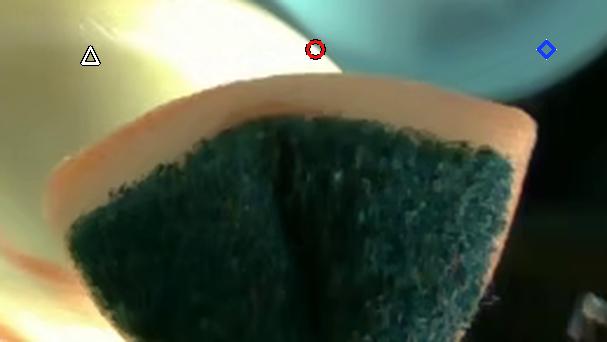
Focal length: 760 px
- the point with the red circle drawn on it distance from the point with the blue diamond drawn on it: 7.4 cm
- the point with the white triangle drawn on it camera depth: 15.8 cm
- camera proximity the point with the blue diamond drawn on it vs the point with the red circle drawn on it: The point with the red circle drawn on it
